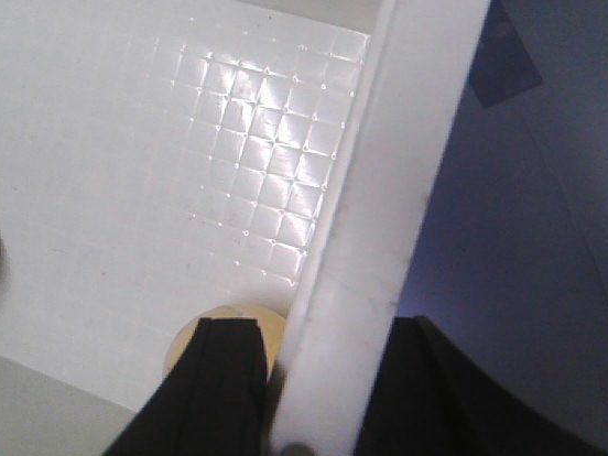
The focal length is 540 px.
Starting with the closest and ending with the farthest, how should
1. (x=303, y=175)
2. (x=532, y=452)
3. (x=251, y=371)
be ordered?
(x=532, y=452), (x=251, y=371), (x=303, y=175)

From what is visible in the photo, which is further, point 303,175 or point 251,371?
point 303,175

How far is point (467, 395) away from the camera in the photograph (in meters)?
0.083

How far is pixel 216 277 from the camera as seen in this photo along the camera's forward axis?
0.332m

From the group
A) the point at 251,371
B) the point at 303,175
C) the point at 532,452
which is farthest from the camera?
the point at 303,175

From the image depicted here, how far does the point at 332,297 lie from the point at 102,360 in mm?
309

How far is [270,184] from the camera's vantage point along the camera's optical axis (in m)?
0.325

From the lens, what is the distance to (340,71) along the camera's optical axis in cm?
30.7

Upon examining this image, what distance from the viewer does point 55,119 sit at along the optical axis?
1.159 ft

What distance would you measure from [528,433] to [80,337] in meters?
0.334

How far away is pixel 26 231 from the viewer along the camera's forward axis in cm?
36.5

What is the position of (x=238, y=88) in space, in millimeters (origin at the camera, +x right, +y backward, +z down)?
(-39, -323, -83)

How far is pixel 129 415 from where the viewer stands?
34.5 centimetres

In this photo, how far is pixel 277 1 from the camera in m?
0.297

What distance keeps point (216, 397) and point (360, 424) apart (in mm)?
22

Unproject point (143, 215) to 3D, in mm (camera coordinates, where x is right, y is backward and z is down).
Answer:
(-100, -342, -8)

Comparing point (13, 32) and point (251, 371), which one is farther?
point (13, 32)

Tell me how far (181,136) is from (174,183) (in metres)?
0.029

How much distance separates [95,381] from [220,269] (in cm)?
11.3

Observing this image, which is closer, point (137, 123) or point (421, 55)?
point (421, 55)

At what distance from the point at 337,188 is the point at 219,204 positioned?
0.253m

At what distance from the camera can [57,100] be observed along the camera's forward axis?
0.352 meters

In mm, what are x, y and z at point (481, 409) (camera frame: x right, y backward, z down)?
(26, -80, 26)
